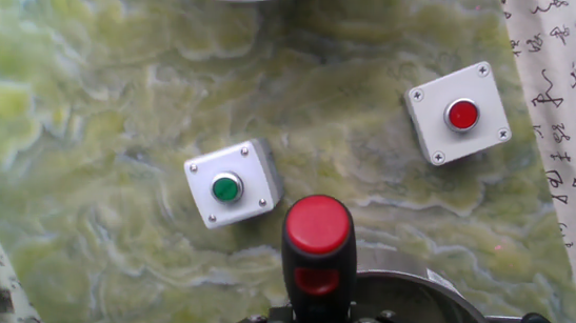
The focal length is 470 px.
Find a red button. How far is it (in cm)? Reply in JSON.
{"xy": [463, 113], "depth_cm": 41.4}
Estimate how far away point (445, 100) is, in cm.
42.5
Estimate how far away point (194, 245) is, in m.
0.546
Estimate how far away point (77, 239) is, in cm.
54.9
